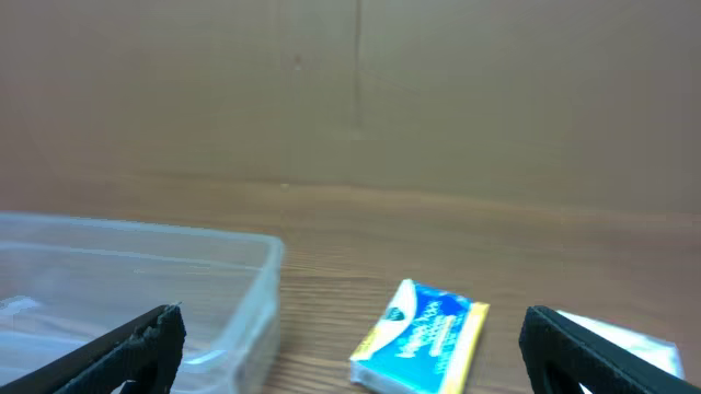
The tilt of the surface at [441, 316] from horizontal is 2°.
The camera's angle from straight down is 65°.
